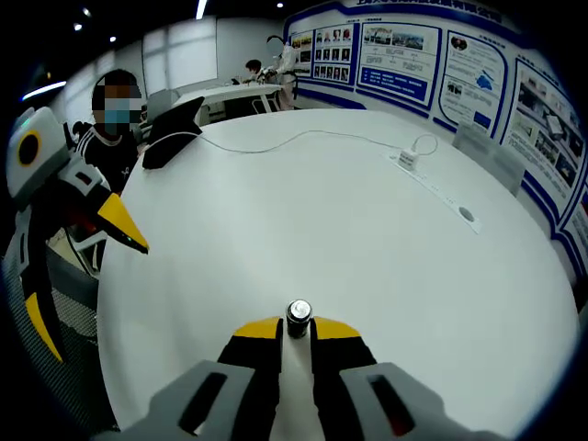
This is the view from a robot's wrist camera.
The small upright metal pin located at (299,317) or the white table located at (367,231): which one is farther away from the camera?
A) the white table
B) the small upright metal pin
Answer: A)
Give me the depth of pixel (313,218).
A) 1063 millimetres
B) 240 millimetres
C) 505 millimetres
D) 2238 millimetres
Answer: B)
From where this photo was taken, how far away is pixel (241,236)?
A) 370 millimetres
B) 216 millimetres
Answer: B)
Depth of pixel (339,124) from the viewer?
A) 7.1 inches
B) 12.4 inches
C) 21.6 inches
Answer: C)
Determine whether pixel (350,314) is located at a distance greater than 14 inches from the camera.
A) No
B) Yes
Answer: A)
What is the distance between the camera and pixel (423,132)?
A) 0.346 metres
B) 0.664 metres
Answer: B)
